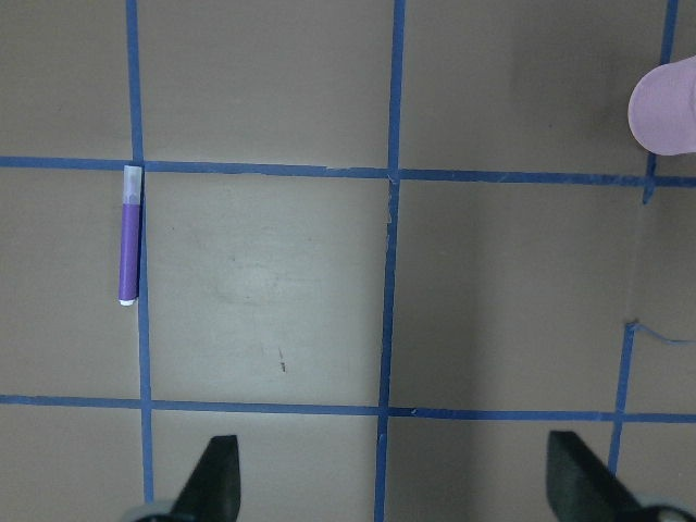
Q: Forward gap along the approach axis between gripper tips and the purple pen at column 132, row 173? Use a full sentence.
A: The fingertips would draw even with the purple pen after a forward move of 12.7 inches.
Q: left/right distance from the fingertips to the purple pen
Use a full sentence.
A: The left/right displacement of the purple pen relative to the tool tip is 8.6 inches left.
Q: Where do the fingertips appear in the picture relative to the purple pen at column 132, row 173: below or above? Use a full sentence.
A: In the picture, the fingertips are below the purple pen at column 132, row 173.
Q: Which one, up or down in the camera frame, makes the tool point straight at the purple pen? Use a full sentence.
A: In image space, the end effector points at the purple pen after moving up.
